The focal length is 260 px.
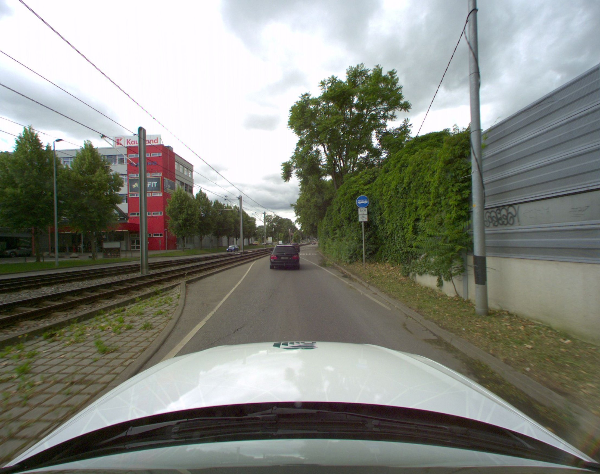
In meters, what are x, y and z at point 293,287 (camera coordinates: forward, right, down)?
(9.20, -0.24, 1.74)

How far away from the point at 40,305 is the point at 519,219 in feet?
35.6

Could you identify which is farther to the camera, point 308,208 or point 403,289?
point 308,208

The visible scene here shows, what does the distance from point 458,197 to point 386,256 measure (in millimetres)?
6963

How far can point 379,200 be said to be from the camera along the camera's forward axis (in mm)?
11258

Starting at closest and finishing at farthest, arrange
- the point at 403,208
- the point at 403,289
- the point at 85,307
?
the point at 85,307, the point at 403,289, the point at 403,208

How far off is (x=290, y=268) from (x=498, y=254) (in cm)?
1191

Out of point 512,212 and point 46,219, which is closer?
point 512,212

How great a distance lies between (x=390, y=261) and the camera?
11818mm

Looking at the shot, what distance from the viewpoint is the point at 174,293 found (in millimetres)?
7740

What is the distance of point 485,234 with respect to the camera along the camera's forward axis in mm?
5490

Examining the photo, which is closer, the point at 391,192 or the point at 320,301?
the point at 320,301

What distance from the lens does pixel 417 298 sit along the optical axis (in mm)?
6519

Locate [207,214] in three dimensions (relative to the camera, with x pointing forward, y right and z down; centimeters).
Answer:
(5715, -2052, -478)

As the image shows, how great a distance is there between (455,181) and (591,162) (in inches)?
98.4

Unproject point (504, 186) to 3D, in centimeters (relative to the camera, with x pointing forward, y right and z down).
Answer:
(499, 374, -92)

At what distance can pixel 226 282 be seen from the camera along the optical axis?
10.2 m

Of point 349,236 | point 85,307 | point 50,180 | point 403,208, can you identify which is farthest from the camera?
point 50,180

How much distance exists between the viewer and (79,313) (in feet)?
16.6

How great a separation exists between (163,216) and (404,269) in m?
56.5

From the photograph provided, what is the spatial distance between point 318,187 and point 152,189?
3915 cm

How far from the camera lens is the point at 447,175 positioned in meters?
6.14

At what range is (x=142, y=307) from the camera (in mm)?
6040
